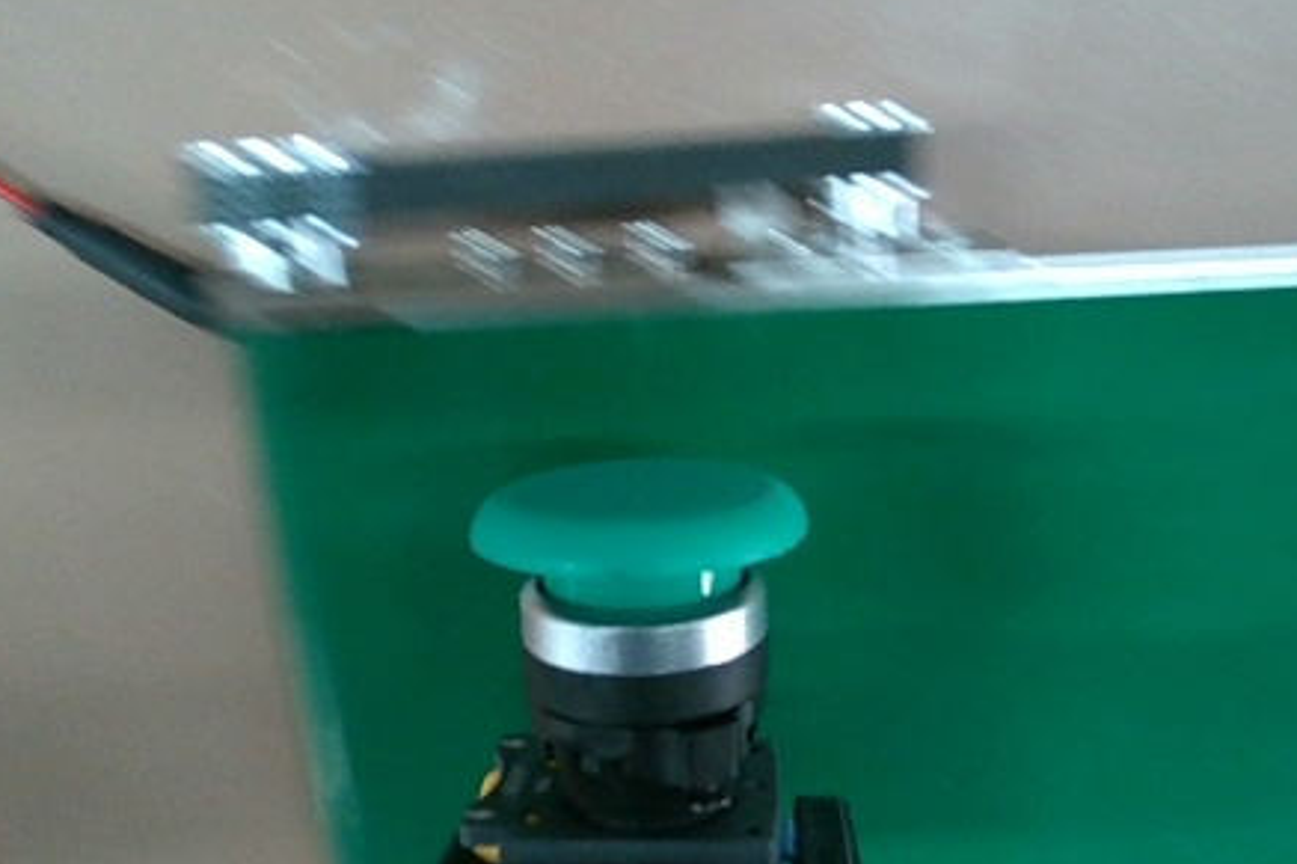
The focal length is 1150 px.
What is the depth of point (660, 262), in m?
0.193
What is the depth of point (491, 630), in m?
0.202
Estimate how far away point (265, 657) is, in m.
0.281
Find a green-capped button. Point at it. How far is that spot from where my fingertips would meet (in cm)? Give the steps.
Where the fingertips would meet: pixel (658, 863), depth: about 16.4 cm
Green-capped button: pixel (633, 535), depth: about 14.0 cm
Ahead = object depth - fingertip depth = 14.0 - 16.4 = -2.4 cm
Right of the fingertips: about -0.1 cm
Down from the fingertips: about -4.9 cm
Distance = sqrt(ahead^2 + right^2 + down^2) = sqrt((-2.4)^2 + (-0.1)^2 + (-4.9)^2) = 5.5 cm
